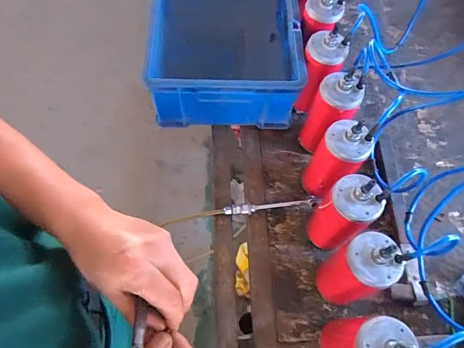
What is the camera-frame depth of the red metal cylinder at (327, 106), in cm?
66.0
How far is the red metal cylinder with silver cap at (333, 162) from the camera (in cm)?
61.5
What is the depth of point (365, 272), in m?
0.501
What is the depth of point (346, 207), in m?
0.538
